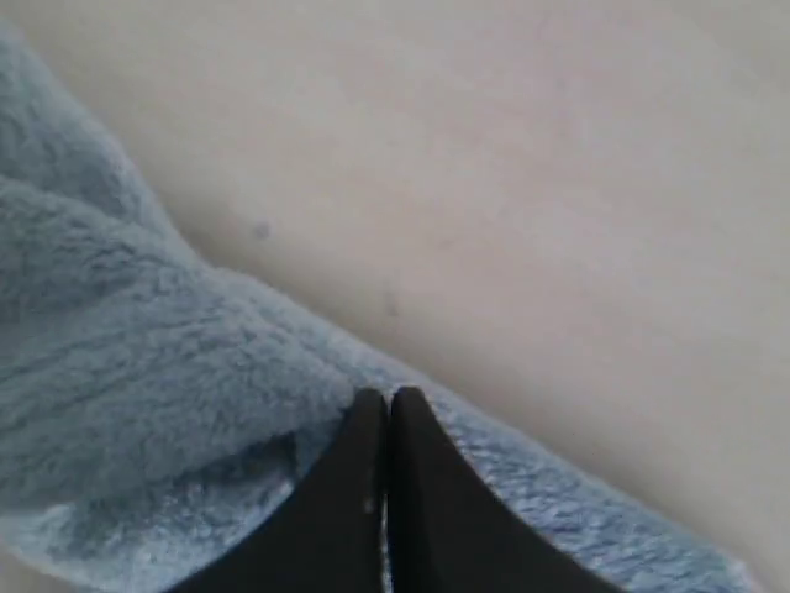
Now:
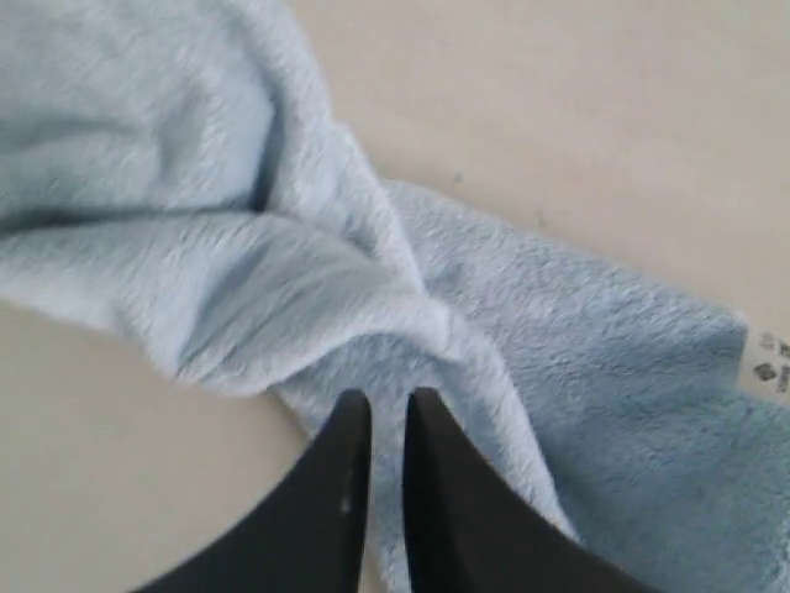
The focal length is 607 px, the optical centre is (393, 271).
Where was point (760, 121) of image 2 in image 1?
[753, 150]
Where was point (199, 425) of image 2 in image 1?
out of view
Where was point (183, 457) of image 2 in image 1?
out of view
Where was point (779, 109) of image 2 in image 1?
[787, 130]
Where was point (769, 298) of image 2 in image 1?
[724, 446]
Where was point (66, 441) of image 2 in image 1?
out of view
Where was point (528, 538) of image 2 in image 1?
on the gripper
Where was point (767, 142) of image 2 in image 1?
[758, 187]
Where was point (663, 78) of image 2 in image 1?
[603, 64]
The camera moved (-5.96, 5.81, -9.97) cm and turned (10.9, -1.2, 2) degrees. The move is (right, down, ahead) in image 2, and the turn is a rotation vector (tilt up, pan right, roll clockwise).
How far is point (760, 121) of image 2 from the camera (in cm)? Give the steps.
Match in image 1: (753, 150)
Lens distortion: small
Corrected for the turn = (753, 150) rotated by (-10.9, 1.2, -2) degrees = (760, 254)
Parallax in y = 254 − 121 = 133 px
Pixels from centre = 254 − 271 = -17 px
Depth = (focal length × move down − pixels from centre × move ahead) ÷ parallax = (607 × 5.81 − (-17) × (-9.97)) ÷ 133 = (3526.67 − 169.49) ÷ 133 = 3357.18 ÷ 133 = 25.2 cm
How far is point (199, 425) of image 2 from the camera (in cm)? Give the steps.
Match in image 1: out of view, so can't triangulate
Estimated depth ≈ 24.7 cm
